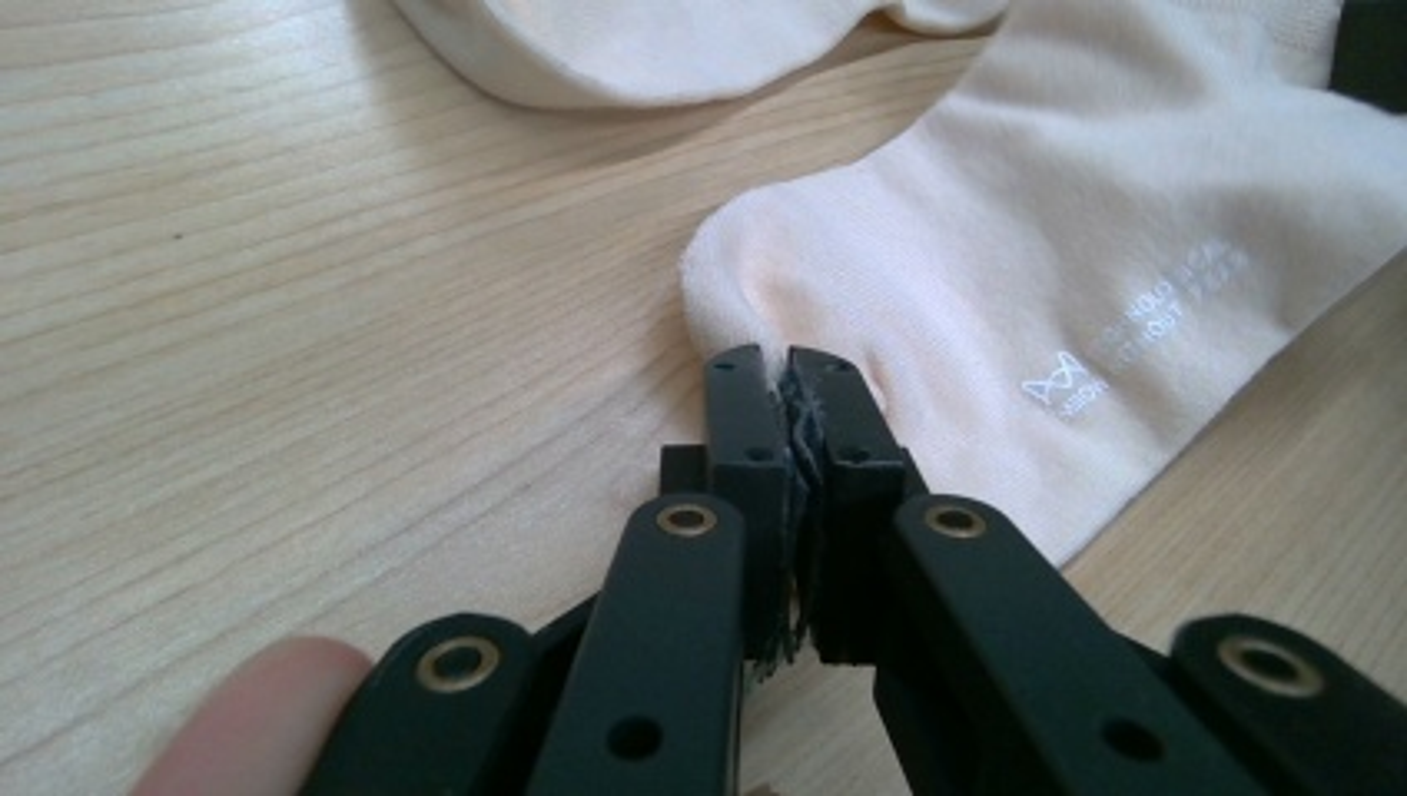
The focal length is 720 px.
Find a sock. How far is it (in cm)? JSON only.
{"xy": [1063, 263], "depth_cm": 13.6}
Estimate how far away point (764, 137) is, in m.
0.15
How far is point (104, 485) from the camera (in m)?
0.09
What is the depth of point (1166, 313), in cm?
13.0
